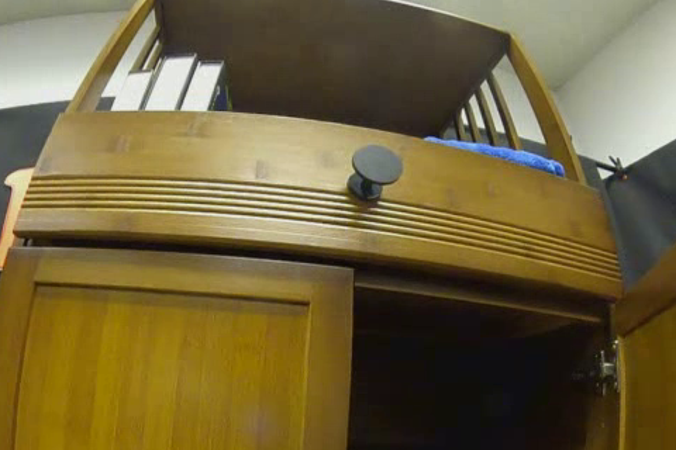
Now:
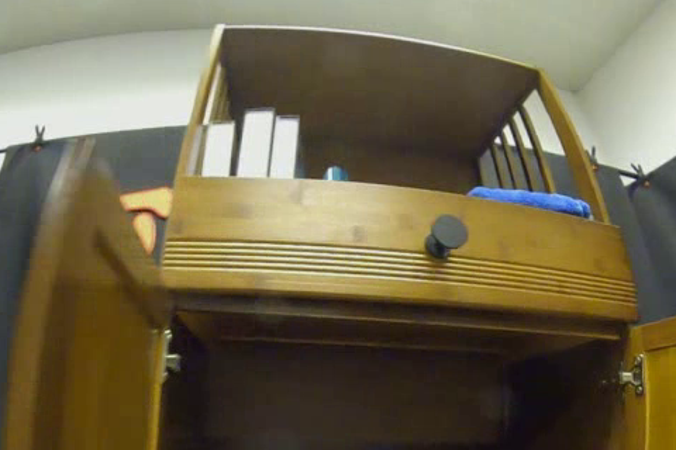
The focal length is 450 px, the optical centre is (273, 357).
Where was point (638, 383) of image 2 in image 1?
[615, 373]
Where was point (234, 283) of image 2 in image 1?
[101, 225]
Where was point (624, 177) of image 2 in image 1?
[602, 170]
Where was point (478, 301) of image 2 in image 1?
[414, 257]
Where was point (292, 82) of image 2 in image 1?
[231, 36]
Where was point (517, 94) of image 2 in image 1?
[485, 60]
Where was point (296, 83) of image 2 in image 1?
[235, 38]
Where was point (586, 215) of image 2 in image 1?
[559, 175]
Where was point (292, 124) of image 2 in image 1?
[214, 69]
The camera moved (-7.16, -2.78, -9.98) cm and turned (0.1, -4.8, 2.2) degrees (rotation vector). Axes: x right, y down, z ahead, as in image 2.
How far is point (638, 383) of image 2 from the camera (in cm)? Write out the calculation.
Same point in image 1: (615, 373)
Lens distortion: too large to triangulate
Estimated depth ≈ 38.3 cm
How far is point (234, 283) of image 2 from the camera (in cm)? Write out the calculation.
Same point in image 1: (101, 225)
Lens distortion: too large to triangulate
Estimated depth ≈ 41.3 cm
